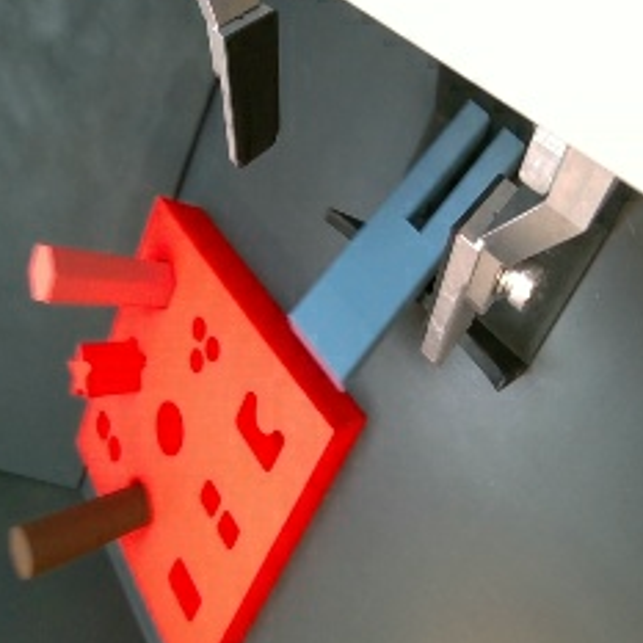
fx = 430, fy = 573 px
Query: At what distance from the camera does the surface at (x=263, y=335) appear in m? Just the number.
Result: 0.320
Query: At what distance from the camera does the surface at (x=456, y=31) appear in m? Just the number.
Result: 0.073
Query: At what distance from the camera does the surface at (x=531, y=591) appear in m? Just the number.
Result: 0.266
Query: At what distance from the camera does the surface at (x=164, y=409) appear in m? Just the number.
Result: 0.383
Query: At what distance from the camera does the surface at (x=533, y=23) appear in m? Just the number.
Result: 0.064
